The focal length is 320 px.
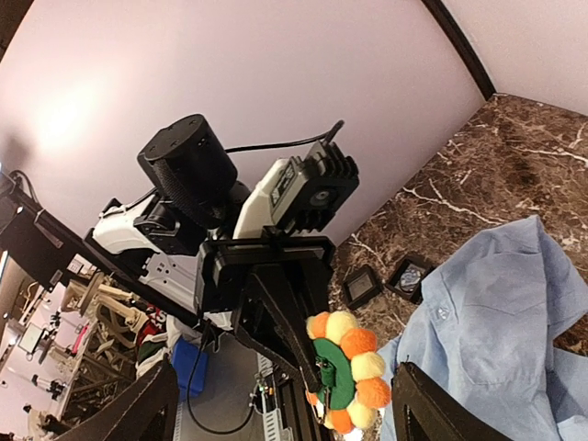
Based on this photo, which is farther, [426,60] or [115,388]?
[115,388]

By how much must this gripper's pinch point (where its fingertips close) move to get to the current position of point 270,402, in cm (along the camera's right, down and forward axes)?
(-3.1, 31.4, 46.9)

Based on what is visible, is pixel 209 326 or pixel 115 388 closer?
pixel 209 326

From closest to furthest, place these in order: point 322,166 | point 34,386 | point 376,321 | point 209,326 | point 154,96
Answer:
point 322,166, point 376,321, point 154,96, point 209,326, point 34,386

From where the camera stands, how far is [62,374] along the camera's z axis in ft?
8.374

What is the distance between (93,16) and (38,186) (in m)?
0.439

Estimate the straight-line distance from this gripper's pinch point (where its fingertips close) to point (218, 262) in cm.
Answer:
10.4

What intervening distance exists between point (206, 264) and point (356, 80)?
1.873 feet

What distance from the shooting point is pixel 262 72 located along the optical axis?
1.925 ft

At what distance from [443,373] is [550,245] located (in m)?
0.181

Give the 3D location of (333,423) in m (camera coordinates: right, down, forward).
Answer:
(0.026, 0.109, 0.144)

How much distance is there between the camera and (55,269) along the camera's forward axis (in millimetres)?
759

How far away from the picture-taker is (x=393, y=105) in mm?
645

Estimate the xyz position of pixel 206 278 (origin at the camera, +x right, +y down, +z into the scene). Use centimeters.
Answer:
(-5.0, 3.6, 19.1)

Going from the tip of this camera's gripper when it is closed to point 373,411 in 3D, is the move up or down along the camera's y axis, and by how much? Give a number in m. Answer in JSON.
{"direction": "down", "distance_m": 0.040}

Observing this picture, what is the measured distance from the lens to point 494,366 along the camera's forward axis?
22.3 cm

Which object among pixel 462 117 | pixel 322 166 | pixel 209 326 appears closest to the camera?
pixel 322 166

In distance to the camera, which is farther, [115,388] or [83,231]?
[115,388]

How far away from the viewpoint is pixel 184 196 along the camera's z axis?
0.764ft

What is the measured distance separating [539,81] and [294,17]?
519 mm

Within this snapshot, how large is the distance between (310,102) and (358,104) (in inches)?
4.18

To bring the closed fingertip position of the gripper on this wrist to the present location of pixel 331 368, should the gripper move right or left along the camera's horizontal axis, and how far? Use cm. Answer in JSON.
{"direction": "right", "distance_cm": 2.3}

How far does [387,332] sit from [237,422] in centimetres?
38.9

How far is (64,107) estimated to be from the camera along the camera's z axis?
547 millimetres

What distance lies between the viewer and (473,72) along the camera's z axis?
0.613 meters

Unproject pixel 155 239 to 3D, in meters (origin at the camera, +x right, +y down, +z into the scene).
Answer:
(-0.135, 0.019, 0.308)

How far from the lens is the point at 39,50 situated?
0.469 meters
